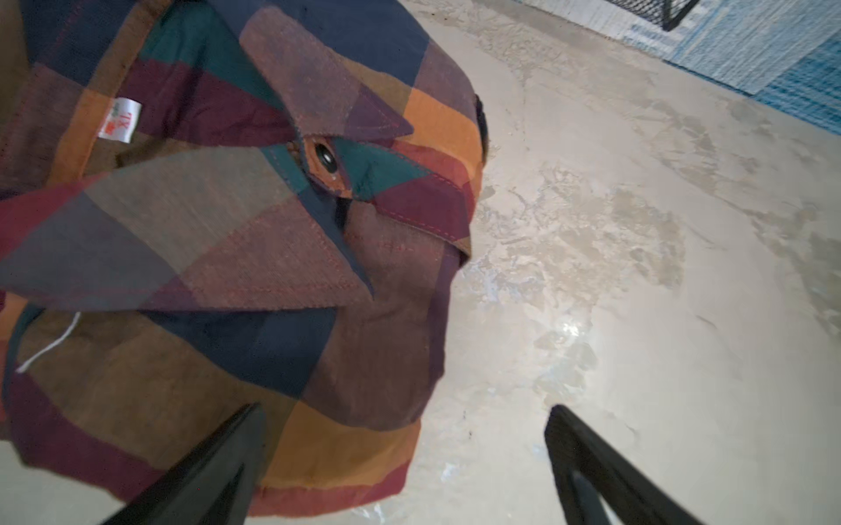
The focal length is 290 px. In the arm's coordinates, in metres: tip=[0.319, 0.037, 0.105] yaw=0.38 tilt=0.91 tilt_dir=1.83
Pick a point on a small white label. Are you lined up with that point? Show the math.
Small white label: at (124, 113)
Where the gripper would land, going straight down: (389, 418)
Offset right in the picture: about -0.135 m
Offset up in the picture: about 0.127 m
Picture right, in the arm's axes = (cos(yaw), sin(yaw)) = (cos(0.38), sin(0.38)) = (0.929, 0.371)
Picture up, in the arm's axes = (-sin(yaw), cos(yaw)) = (-0.371, 0.929)
Move = offset right * picture right + offset up * picture up = -0.135 * (0.929, 0.371) + 0.127 * (-0.371, 0.929) = (-0.173, 0.068) m
Goal = tip + move = (0.319, 0.037) + (-0.173, 0.068) = (0.146, 0.105) m
Distance to move = sqrt((-0.173)^2 + 0.068^2) = 0.186 m
Lined up (within 0.02 m)? 0.186 >= 0.02, so no
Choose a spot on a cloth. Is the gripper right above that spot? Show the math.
Cloth: at (252, 245)
Where the gripper would land, going straight down: (389, 418)
Offset right in the picture: about -0.055 m
Offset up in the picture: about 0.055 m
Picture right, in the arm's axes = (cos(yaw), sin(yaw)) = (cos(0.38), sin(0.38)) = (0.929, 0.371)
Picture up, in the arm's axes = (-sin(yaw), cos(yaw)) = (-0.371, 0.929)
Move = offset right * picture right + offset up * picture up = -0.055 * (0.929, 0.371) + 0.055 * (-0.371, 0.929) = (-0.072, 0.031) m
Goal = tip + move = (0.319, 0.037) + (-0.072, 0.031) = (0.247, 0.068) m
Distance to move = sqrt((-0.072)^2 + 0.031^2) = 0.078 m
Lined up (within 0.02 m)? 0.078 >= 0.02, so no
